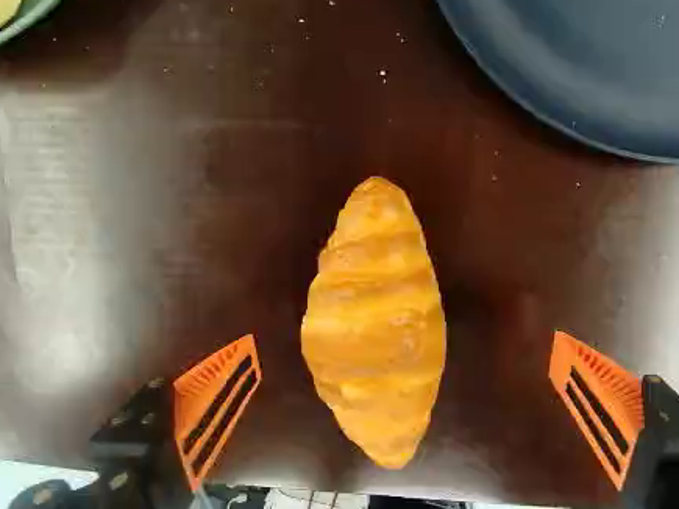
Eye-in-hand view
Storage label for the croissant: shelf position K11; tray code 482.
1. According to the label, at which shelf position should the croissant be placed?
The croissant should be placed at shelf position K11.
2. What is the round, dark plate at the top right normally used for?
Holding or serving food
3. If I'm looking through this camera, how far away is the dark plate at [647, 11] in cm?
Around 14.5 cm
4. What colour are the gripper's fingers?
The gripper's fingers are orange and black.
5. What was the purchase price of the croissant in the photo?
The price of the croissant cannot be determined from the photo.
